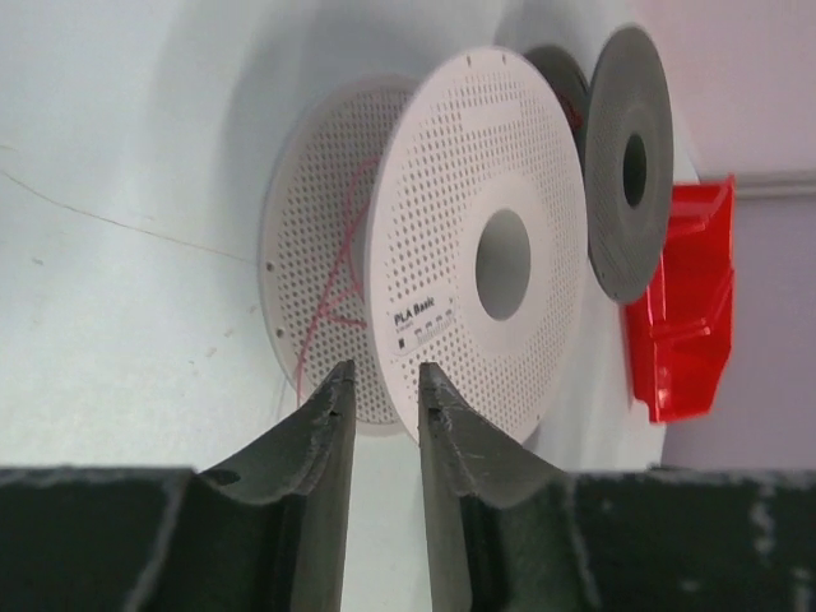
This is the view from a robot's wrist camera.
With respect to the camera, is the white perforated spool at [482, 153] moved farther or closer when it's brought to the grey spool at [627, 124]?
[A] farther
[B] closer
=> A
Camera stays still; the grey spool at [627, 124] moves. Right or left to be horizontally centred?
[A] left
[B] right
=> A
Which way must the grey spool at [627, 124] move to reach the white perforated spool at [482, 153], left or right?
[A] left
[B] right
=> A
